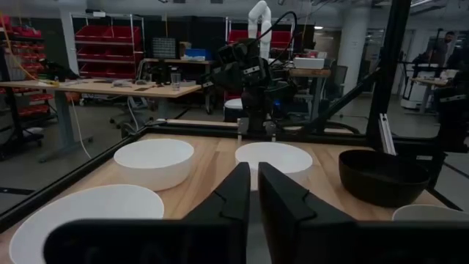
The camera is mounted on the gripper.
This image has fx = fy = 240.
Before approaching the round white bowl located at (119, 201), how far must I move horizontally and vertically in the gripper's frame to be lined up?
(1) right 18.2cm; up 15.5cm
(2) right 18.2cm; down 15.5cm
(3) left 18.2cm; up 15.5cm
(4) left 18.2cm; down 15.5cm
4

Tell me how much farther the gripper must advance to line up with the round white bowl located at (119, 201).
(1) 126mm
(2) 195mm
2

